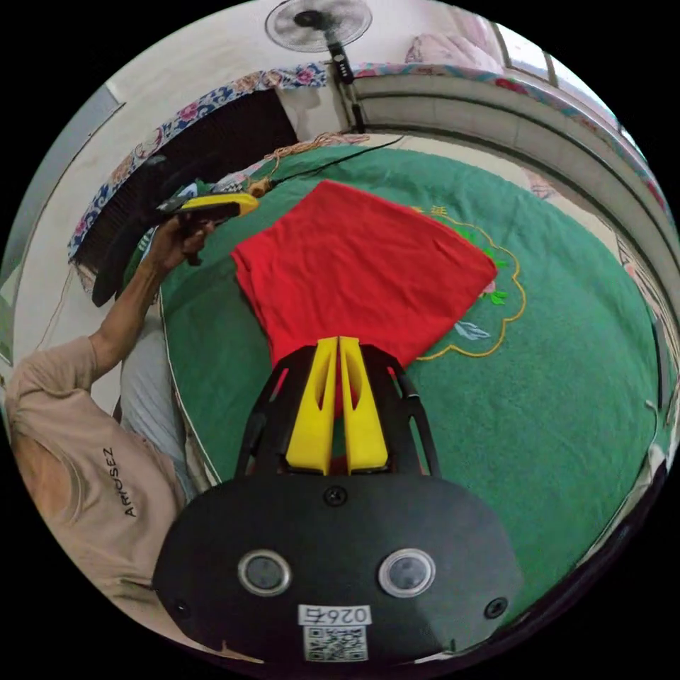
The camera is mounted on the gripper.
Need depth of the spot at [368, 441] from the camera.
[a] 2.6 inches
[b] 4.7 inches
a
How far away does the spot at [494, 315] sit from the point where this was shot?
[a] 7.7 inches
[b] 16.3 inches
a
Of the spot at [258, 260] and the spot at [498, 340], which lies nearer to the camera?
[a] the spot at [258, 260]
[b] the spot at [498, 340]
b
